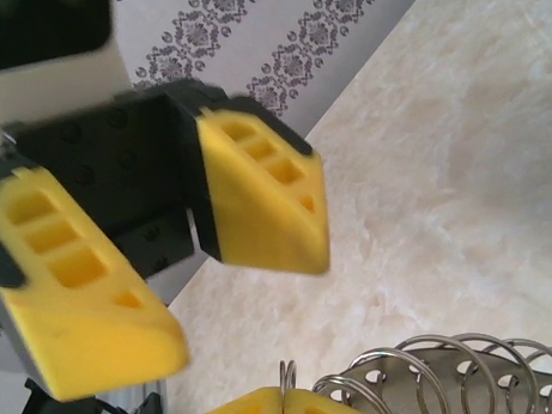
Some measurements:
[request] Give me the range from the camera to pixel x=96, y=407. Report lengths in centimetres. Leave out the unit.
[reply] 46.3
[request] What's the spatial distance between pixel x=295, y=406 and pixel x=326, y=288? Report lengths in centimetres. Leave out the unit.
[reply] 35.7
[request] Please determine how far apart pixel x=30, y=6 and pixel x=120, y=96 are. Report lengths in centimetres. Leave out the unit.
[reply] 3.9
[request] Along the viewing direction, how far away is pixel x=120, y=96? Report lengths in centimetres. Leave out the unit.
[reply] 16.4
